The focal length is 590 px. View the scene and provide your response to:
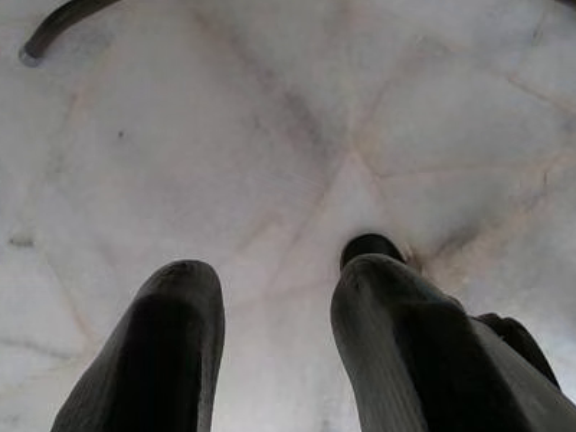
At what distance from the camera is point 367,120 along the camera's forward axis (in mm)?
667

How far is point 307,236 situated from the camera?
2.187 ft

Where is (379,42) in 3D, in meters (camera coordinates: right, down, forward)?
(0.100, -0.192, 0.670)

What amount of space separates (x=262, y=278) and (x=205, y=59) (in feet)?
0.86

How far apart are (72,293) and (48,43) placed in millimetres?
296

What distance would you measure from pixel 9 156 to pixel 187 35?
10.50 inches

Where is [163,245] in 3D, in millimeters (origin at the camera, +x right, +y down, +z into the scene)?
(-147, 35, 682)

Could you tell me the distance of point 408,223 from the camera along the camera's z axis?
658 mm

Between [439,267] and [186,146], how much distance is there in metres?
0.32

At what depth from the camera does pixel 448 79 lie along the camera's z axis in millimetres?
662

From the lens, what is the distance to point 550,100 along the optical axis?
654 mm

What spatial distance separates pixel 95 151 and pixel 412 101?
1.216ft

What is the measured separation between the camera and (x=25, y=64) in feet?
2.32

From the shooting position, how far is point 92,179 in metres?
0.69

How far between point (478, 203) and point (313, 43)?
25.4 cm

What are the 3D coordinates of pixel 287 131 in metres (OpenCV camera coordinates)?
(-0.002, -0.095, 0.673)

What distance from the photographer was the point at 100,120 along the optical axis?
0.69 meters

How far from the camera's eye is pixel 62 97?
70.0 centimetres
